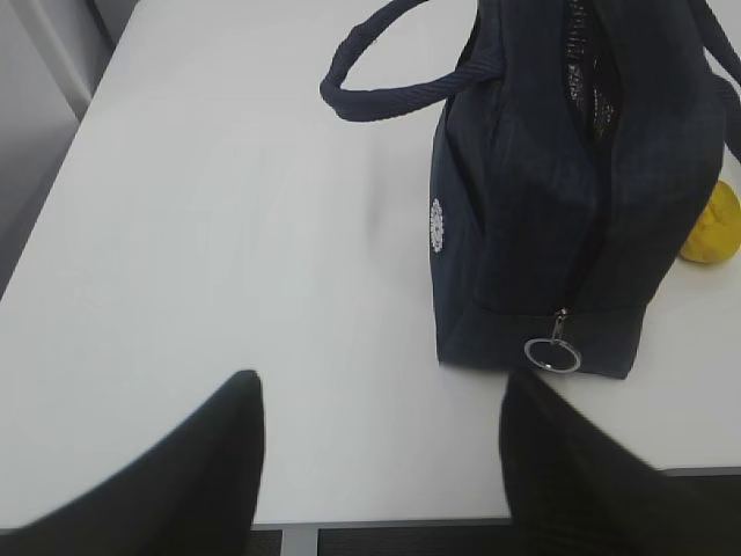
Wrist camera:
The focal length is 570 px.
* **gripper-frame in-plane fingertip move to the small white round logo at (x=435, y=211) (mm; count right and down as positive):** (+36, +26)
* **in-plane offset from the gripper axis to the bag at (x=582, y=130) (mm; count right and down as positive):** (+85, -37)
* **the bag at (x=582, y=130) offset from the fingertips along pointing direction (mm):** 140
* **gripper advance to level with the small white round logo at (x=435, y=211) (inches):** 9
